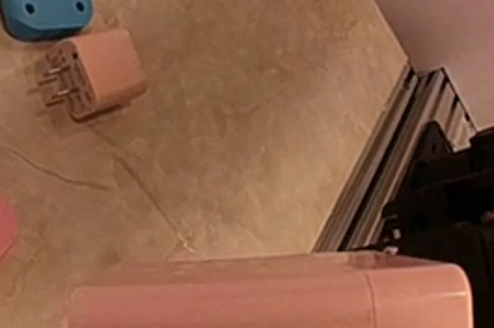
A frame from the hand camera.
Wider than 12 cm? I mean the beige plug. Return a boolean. False
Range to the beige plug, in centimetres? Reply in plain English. Estimated at 34.0 cm.
